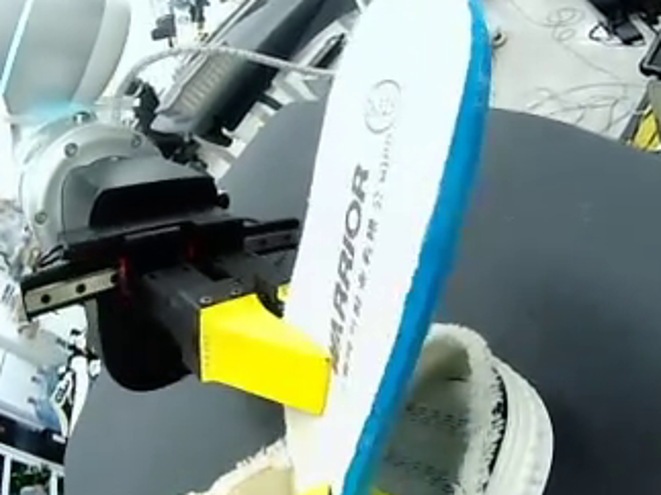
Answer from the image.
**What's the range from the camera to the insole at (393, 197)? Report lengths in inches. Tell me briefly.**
The range from the camera to the insole at (393, 197) is 3.7 in.

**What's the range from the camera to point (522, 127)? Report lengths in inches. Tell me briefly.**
The range from the camera to point (522, 127) is 9.9 in.

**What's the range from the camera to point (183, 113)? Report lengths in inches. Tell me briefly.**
The range from the camera to point (183, 113) is 45.4 in.

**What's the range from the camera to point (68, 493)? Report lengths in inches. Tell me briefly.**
The range from the camera to point (68, 493) is 19.5 in.

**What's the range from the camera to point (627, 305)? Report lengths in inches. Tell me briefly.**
The range from the camera to point (627, 305) is 5.9 in.

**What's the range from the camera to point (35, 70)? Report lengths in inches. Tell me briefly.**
The range from the camera to point (35, 70) is 9.0 in.

